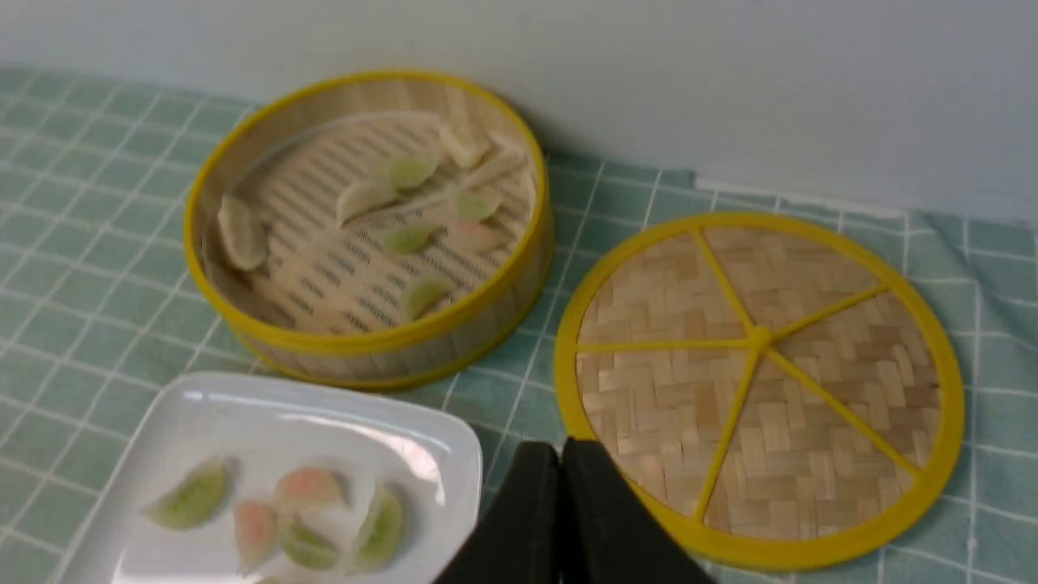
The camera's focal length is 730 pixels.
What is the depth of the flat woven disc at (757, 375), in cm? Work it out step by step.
Real size ~ 26.2 cm
Edge pixels: (624, 242), (909, 528)
Apparent size = sqrt((909 - 624)**2 + (528 - 242)**2) = 404 px
Depth = focal length * real size / apparent size = 730 * 26.2 / 404 = 47.3 cm
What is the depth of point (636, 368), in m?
0.485
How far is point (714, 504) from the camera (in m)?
0.438
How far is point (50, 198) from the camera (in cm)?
64.3
